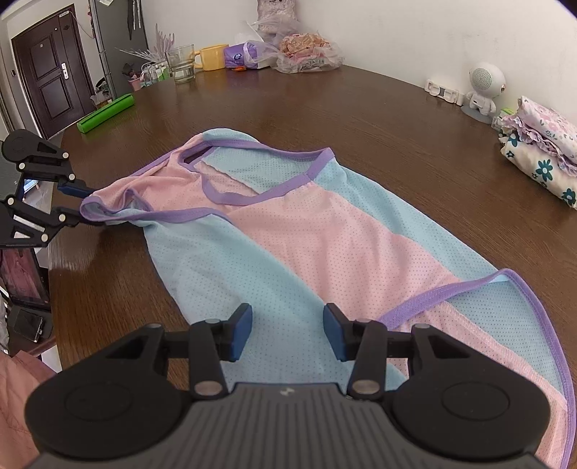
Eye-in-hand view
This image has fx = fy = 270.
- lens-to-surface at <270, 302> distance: 17.1 cm
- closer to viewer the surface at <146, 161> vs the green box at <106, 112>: The surface at <146, 161>
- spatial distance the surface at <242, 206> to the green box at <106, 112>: 55.8 cm
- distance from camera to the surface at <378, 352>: 7.0 cm
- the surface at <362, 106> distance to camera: 40.8 cm
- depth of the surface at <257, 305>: 17.1 cm
